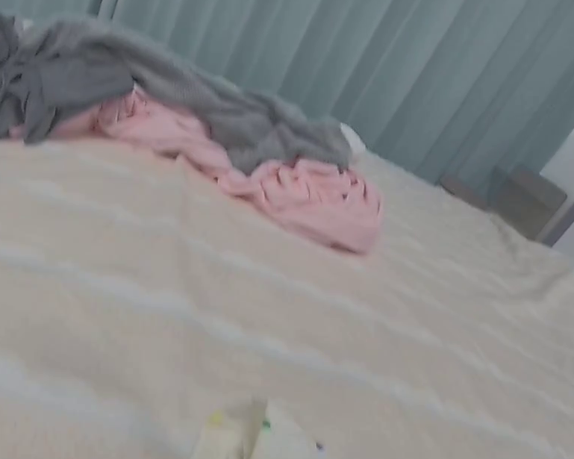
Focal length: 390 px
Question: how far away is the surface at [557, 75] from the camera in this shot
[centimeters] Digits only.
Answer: 140.9

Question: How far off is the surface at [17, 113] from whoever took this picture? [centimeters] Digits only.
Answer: 28.8

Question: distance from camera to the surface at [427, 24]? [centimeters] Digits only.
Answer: 128.8

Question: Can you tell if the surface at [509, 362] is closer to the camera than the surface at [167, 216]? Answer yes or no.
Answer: no

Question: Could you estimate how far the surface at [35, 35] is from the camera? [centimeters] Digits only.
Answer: 32.7

